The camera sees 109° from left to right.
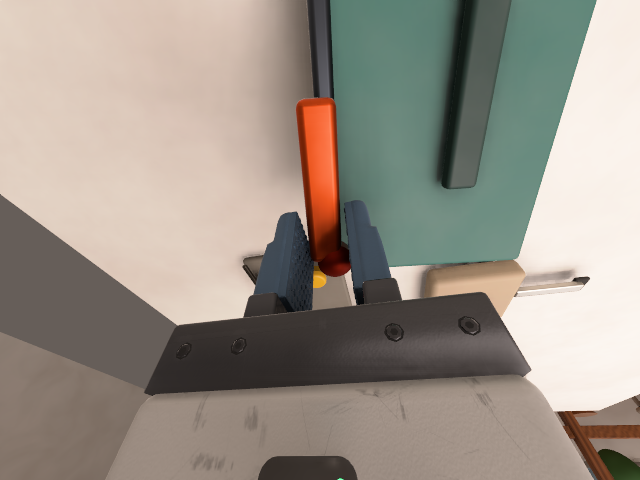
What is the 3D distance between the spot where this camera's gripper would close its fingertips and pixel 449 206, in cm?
8.8

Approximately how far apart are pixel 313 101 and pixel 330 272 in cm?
8.3

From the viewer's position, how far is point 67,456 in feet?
8.95

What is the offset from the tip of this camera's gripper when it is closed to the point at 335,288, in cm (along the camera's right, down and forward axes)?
(2.2, 8.8, 26.3)

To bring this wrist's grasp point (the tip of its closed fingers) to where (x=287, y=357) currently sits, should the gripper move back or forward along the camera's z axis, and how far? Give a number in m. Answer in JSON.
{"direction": "back", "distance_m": 0.071}

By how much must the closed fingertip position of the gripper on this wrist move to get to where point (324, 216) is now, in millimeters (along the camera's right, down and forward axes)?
(-2, -8, -15)

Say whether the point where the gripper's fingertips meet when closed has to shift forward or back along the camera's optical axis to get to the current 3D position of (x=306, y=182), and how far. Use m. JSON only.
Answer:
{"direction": "back", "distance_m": 0.022}

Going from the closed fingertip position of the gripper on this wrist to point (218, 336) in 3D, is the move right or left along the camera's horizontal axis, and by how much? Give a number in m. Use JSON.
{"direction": "left", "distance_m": 0.035}

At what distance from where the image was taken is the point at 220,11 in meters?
0.17

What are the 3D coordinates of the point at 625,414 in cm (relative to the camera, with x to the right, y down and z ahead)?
(419.9, 239.8, 315.1)

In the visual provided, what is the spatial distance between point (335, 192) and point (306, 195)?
0.047 feet

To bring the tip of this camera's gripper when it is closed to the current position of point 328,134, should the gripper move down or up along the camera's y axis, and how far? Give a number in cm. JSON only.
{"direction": "up", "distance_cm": 4.2}

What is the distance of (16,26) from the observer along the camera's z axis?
183mm

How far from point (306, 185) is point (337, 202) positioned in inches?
0.69

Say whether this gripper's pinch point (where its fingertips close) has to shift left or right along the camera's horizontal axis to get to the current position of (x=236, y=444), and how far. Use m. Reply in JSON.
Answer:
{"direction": "left", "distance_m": 0.022}

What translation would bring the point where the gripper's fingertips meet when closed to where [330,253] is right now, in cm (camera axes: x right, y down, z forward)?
(0.1, 1.2, -0.7)

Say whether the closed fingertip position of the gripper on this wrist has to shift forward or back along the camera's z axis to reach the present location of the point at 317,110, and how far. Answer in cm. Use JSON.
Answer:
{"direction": "back", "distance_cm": 3.4}

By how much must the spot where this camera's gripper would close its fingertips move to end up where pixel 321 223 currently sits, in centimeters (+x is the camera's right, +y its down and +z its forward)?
(-0.4, -0.4, -1.4)

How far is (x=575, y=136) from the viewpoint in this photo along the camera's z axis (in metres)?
0.23

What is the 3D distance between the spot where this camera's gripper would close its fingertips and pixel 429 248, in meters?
0.08
